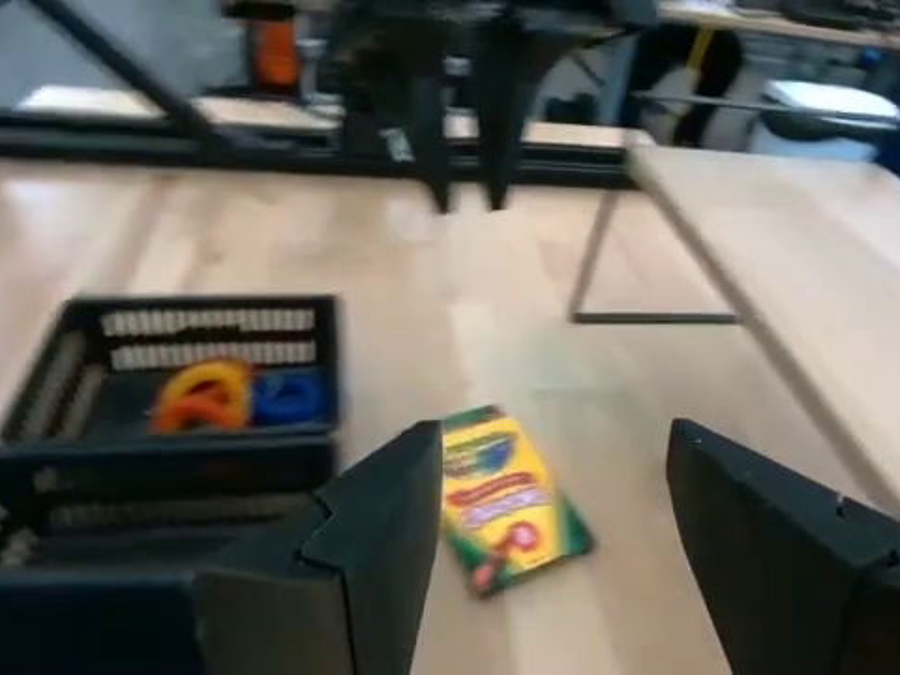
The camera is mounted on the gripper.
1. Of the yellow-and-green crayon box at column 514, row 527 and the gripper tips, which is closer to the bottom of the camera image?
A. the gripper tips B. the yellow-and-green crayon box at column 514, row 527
B
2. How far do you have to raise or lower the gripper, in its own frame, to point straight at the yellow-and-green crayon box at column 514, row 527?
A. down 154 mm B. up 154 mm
A
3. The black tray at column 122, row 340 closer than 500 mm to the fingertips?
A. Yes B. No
A
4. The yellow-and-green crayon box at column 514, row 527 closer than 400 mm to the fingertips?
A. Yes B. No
A
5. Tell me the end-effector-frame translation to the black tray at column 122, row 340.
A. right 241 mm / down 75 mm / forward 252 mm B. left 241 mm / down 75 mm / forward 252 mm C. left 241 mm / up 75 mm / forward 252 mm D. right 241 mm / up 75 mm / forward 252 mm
B
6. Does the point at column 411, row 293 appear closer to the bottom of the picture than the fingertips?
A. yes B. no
B
